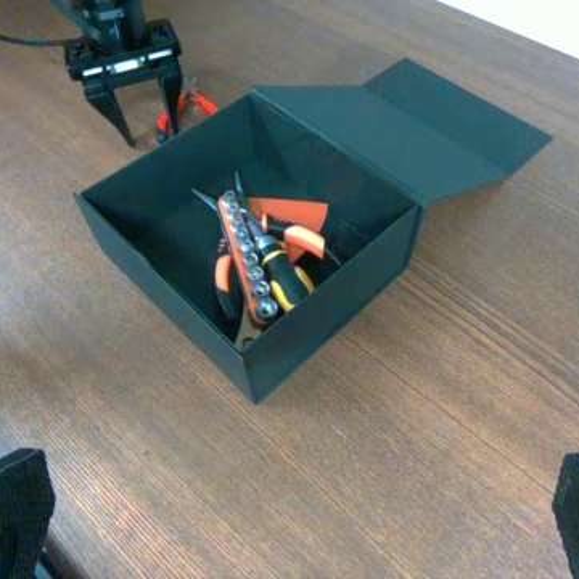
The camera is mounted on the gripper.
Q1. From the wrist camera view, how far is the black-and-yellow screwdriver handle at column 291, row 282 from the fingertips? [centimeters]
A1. About 30.9 cm.

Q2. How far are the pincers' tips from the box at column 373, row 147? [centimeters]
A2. About 39.4 cm.

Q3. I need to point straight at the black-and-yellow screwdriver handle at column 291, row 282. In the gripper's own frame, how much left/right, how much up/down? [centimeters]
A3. 1.0 cm left and 9.2 cm down.

